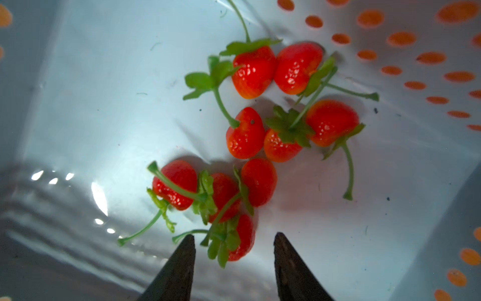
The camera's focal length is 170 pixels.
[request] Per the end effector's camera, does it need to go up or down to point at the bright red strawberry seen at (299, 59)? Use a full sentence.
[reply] In the wrist camera frame, the gripper points at the bright red strawberry seen at (299, 59) by going up.
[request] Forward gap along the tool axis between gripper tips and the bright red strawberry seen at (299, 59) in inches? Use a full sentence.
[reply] Along the gripper's pointing direction, the bright red strawberry seen at (299, 59) lies ahead of the fingertips by 1.3 in.
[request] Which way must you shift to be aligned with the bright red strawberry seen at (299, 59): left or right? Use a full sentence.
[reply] For alignment with the bright red strawberry seen at (299, 59), the direction of travel is right.
